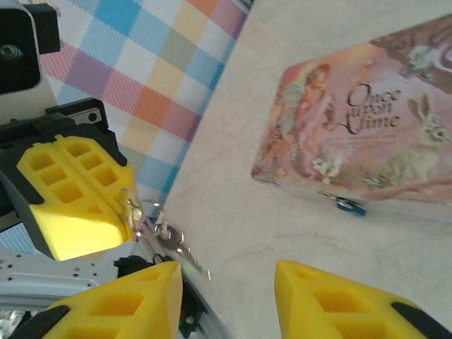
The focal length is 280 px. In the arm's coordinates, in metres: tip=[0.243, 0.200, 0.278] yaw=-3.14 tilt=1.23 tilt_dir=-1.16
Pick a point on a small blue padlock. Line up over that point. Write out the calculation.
Small blue padlock: at (349, 205)
Spot straight below the gripper: right of the picture
Offset right in the picture ≈ -0.040 m
Offset up in the picture ≈ 0.112 m
Picture right, in the arm's axes = (cos(yaw), sin(yaw)) = (cos(-3.14), sin(-3.14)) = (-1.000, -0.002)
Picture up, in the arm's axes = (-sin(yaw), cos(yaw)) = (0.002, -1.000)
Move = offset right * picture right + offset up * picture up = -0.040 * (-1.000, -0.002) + 0.112 * (0.002, -1.000) = (0.040, -0.112) m
Target = tip + move = (0.243, 0.200) + (0.040, -0.112) = (0.283, 0.088) m
Length of the move = sqrt(0.040^2 + (-0.112)^2) = 0.119 m
Lined up before the move (within 0.02 m)? 0.119 >= 0.02, so no
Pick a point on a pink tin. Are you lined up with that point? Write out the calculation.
Pink tin: at (367, 134)
Spot straight below the gripper: right of the picture
Offset right in the picture ≈ 0.011 m (measured in the arm's xy plane; from this camera angle, the point appears left of the landing spot)
Offset up in the picture ≈ 0.159 m
Picture right, in the arm's axes = (cos(yaw), sin(yaw)) = (cos(-3.14), sin(-3.14)) = (-1.000, -0.002)
Picture up, in the arm's axes = (-sin(yaw), cos(yaw)) = (0.002, -1.000)
Move = offset right * picture right + offset up * picture up = 0.011 * (-1.000, -0.002) + 0.159 * (0.002, -1.000) = (-0.011, -0.159) m
Target = tip + move = (0.243, 0.200) + (-0.011, -0.159) = (0.232, 0.041) m
Length of the move = sqrt((-0.011)^2 + (-0.159)^2) = 0.159 m
Lined up (within 0.02 m)? 0.159 >= 0.02, so no
